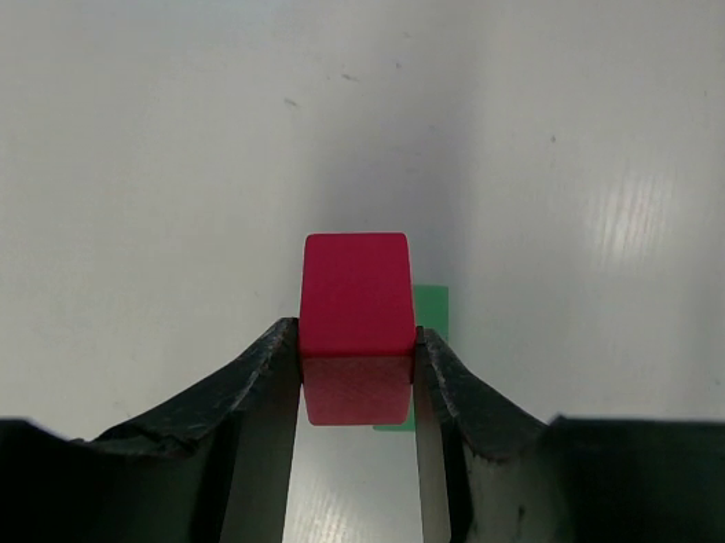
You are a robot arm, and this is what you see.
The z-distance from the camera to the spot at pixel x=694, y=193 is 304 millimetres.
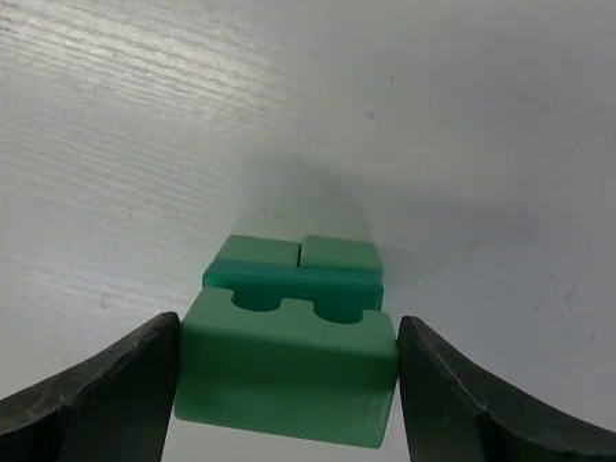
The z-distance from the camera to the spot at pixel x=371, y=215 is 215 millimetres.
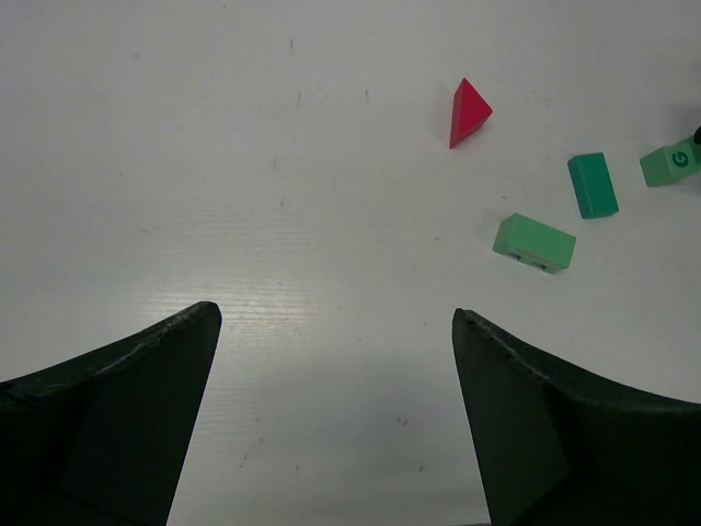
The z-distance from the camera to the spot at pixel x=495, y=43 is 431 millimetres.
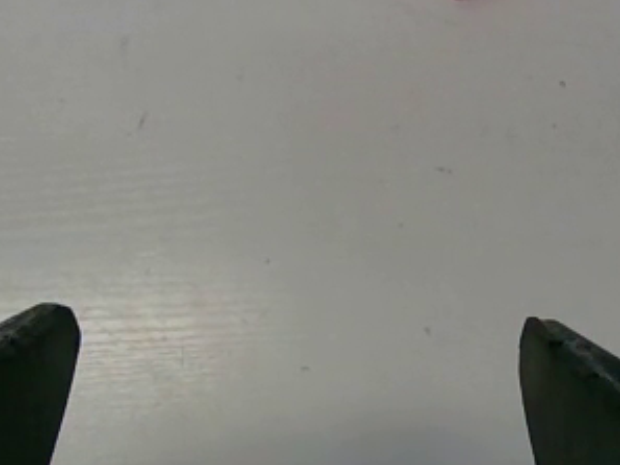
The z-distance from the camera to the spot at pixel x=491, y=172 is 392 millimetres.
